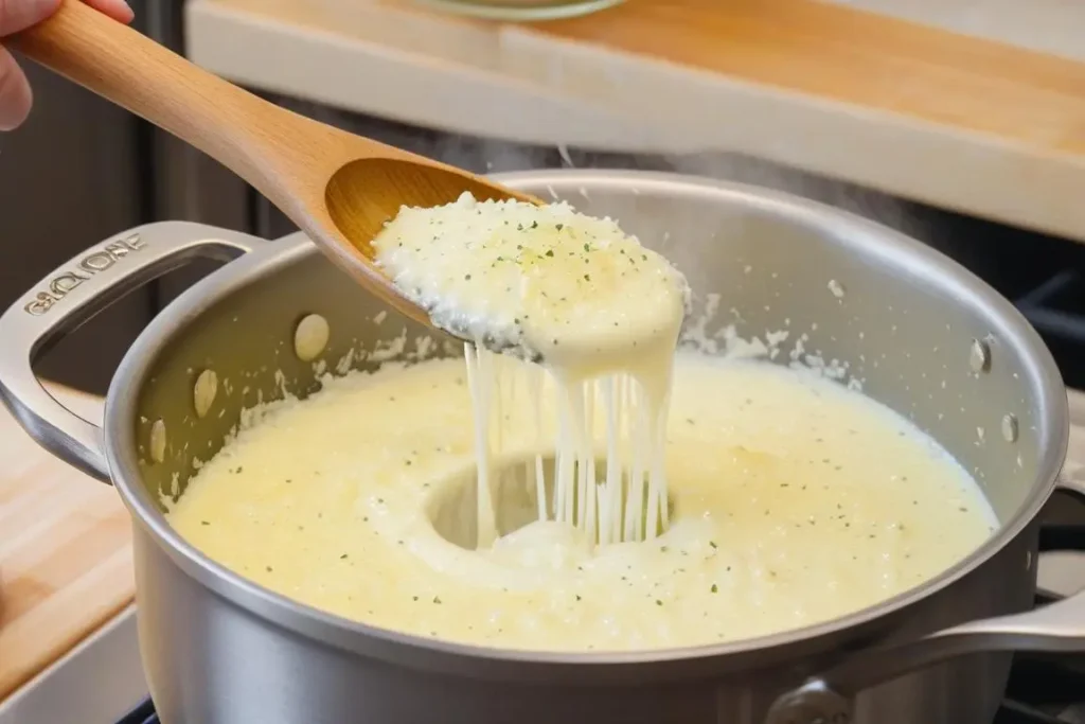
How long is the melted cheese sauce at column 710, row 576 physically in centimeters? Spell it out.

Twenty-three centimetres

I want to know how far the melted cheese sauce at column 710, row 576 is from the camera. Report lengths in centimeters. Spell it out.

Fifty-six centimetres

